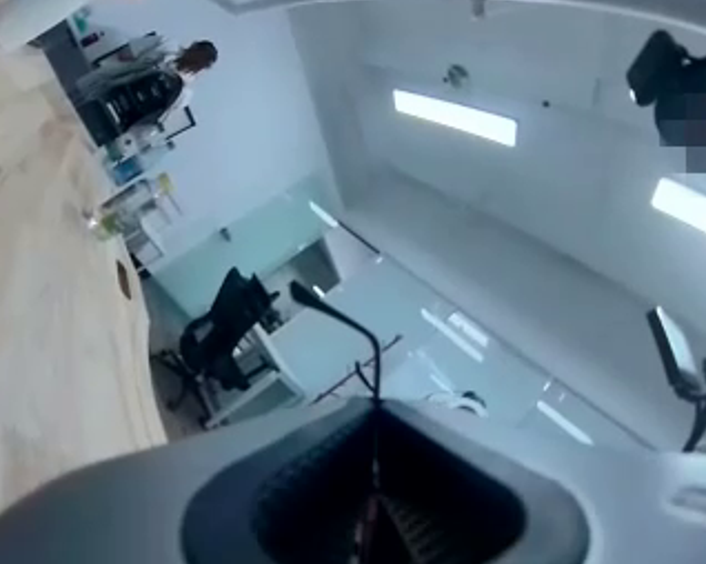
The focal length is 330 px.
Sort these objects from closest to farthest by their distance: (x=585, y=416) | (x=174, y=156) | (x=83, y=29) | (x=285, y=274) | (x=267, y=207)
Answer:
(x=83, y=29) < (x=585, y=416) < (x=174, y=156) < (x=267, y=207) < (x=285, y=274)

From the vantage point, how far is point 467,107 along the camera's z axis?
2329 millimetres

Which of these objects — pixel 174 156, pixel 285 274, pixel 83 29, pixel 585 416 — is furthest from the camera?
pixel 285 274

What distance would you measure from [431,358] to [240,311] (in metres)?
1.85

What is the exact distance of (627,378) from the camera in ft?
8.42

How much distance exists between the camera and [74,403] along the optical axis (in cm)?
24.7

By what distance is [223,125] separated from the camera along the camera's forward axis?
10.137ft

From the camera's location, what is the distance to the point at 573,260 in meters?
3.37

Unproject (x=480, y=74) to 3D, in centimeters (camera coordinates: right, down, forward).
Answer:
(117.9, -190.1, 260.9)

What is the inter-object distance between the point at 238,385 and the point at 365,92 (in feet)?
12.05

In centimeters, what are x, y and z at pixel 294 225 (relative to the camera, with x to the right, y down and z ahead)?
(-78.2, -74.1, 435.5)

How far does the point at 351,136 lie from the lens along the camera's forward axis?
4180 millimetres

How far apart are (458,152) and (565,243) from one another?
1.59 m

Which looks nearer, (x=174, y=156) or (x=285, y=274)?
(x=174, y=156)

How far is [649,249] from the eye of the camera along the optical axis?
7.921 ft

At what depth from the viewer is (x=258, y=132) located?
3.37 m

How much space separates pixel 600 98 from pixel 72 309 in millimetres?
3044

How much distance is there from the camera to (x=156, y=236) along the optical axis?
316.3 cm

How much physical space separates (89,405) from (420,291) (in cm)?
353.6

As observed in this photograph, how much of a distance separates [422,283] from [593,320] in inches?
73.05

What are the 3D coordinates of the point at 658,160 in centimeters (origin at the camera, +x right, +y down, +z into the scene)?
(230.1, -84.5, 186.3)

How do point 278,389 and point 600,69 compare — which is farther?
point 278,389
